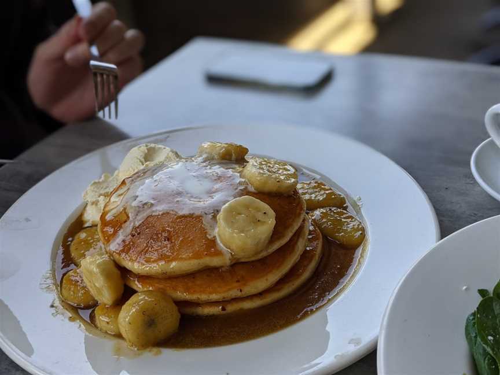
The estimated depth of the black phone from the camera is 32.5 inches.
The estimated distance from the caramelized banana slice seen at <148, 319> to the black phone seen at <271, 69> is 16.4 inches.
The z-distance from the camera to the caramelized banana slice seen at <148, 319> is 18.2 inches.
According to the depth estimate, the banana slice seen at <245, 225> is 18.7 inches from the camera.
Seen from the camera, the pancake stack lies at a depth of 19.2 inches.
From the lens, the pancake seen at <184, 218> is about 19.5 inches away.
